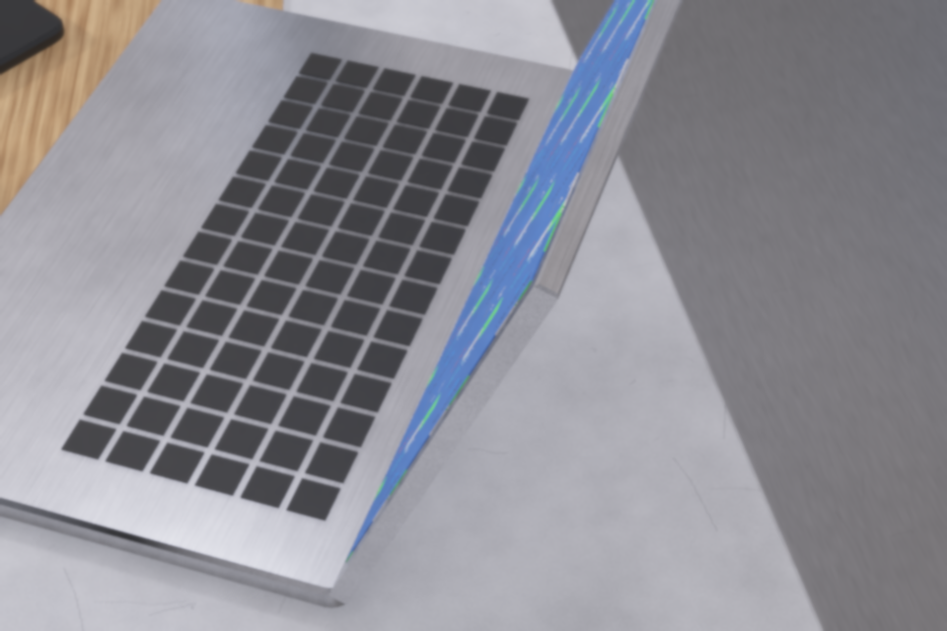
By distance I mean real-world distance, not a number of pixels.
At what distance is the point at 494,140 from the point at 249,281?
14.0cm

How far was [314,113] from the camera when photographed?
85.3 cm

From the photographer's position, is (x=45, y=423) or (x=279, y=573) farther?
(x=45, y=423)

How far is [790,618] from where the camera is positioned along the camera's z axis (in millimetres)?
673

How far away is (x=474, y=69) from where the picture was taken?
0.88m

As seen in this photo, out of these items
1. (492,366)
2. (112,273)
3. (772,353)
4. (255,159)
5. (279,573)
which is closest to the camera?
(492,366)

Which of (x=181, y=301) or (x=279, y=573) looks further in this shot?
(x=181, y=301)

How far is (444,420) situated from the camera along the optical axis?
1.879ft

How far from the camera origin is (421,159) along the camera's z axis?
0.83m

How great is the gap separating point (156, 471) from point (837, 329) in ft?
4.24

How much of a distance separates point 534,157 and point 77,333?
0.21 meters

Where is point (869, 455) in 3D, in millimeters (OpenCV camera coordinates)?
(387, 137, 1777)

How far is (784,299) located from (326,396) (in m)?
1.26

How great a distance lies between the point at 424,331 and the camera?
756mm

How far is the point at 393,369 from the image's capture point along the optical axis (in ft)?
2.43

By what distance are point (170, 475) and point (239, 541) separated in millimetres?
43

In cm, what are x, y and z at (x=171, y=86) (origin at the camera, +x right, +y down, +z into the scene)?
(-14.4, -11.0, 86.7)

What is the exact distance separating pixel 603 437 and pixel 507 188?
14.0 centimetres

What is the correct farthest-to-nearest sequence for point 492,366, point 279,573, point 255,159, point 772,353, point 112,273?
point 772,353 > point 255,159 > point 112,273 > point 279,573 > point 492,366

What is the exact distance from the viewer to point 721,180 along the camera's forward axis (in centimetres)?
205.4

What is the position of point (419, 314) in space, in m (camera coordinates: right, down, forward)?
(-0.023, -0.001, 0.763)

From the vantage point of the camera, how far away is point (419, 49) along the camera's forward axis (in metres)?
0.89

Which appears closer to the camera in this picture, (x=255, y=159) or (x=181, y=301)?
(x=181, y=301)
